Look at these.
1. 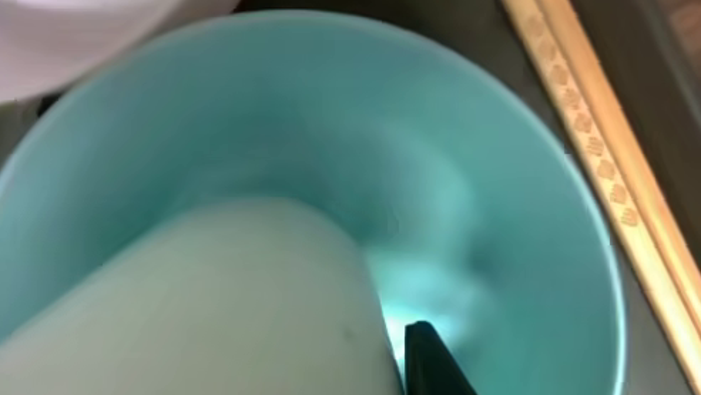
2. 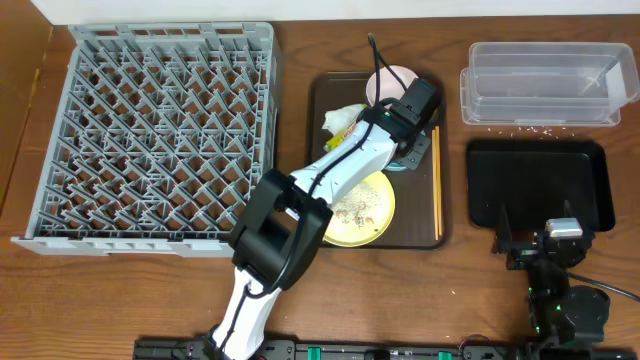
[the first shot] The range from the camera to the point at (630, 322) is 12.7 cm.
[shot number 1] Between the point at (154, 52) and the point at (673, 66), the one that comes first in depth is the point at (154, 52).
